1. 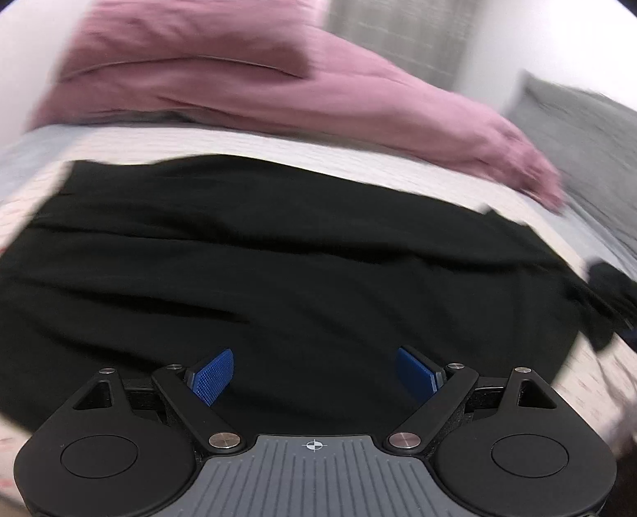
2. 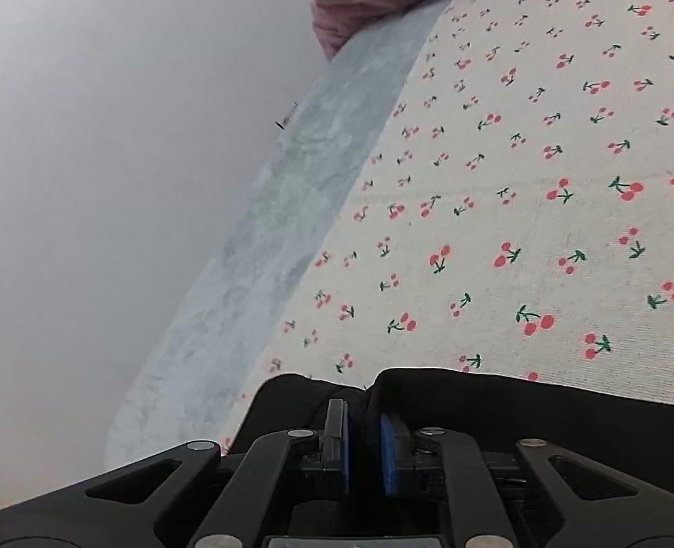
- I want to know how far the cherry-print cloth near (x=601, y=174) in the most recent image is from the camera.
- 211 mm
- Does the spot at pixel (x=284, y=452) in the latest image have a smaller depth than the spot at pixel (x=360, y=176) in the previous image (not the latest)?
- yes
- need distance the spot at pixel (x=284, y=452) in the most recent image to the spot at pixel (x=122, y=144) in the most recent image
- 1103 mm
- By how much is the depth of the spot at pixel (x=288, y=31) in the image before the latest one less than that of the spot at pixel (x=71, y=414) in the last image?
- 435 mm
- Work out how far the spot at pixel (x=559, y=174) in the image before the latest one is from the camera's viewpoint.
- 1131 mm
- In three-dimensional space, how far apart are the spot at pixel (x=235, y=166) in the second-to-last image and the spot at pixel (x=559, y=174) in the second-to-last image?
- 1516 mm
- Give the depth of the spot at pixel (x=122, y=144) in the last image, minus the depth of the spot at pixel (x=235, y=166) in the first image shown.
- 562 mm
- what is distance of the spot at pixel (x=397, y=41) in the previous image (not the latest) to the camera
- 1946 mm
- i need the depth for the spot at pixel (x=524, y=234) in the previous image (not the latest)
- 560 mm
